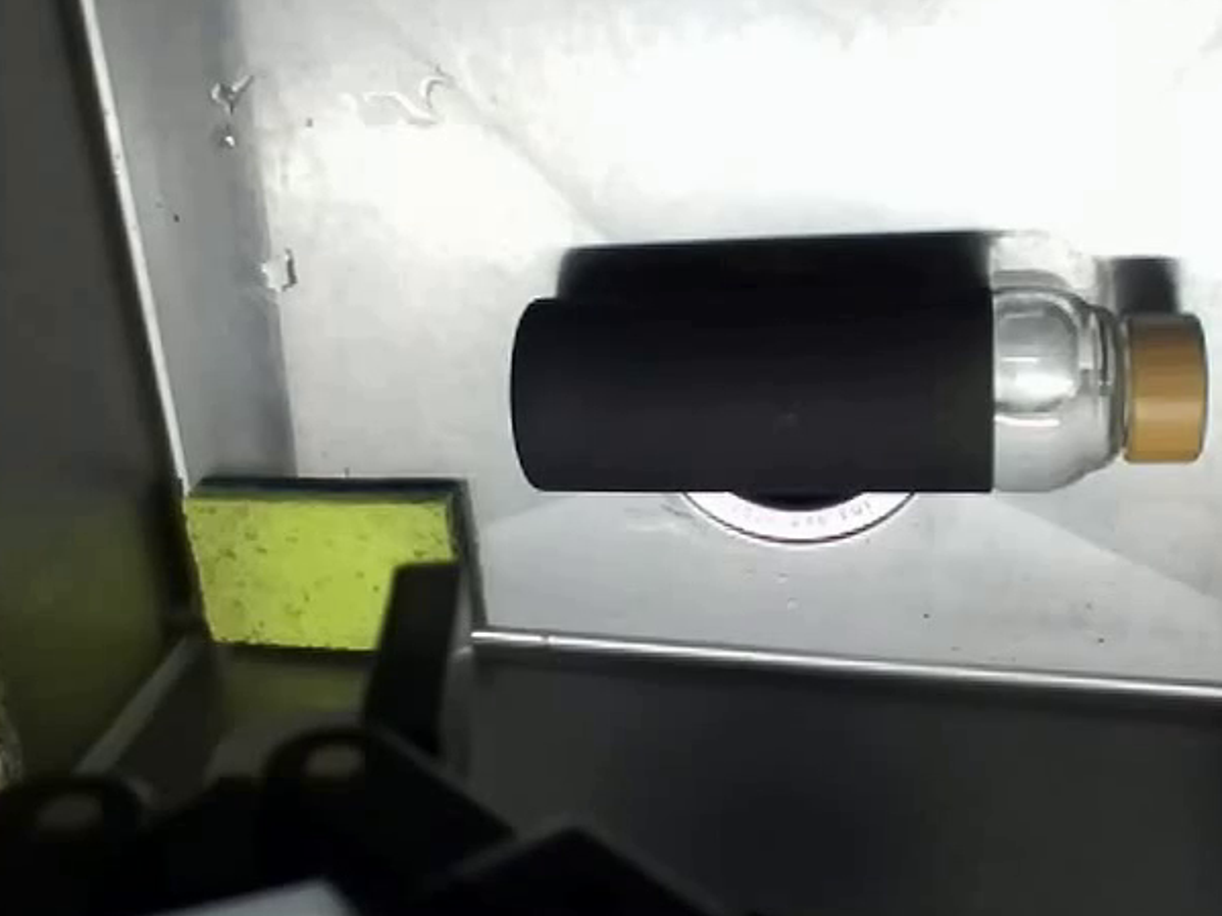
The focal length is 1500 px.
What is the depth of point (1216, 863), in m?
0.540
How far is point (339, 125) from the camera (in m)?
0.566
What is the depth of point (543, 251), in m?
0.574
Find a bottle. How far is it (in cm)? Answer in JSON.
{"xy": [757, 396], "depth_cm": 51.4}
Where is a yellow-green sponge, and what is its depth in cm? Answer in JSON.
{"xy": [319, 568], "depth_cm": 66.1}
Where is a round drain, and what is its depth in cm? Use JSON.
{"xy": [804, 523], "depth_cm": 61.1}
